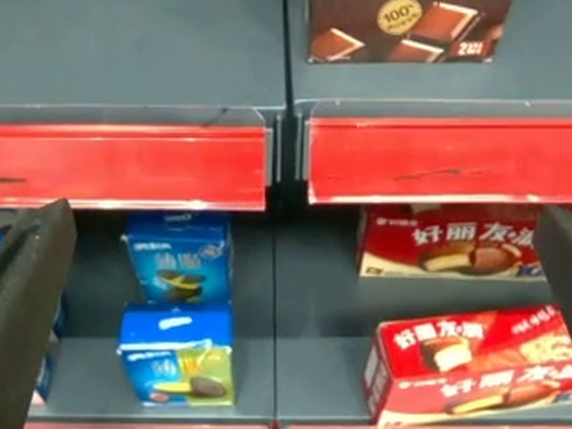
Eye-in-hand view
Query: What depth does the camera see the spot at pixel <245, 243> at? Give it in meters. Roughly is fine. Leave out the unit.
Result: 0.74
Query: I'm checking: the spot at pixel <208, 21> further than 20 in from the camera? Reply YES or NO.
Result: NO
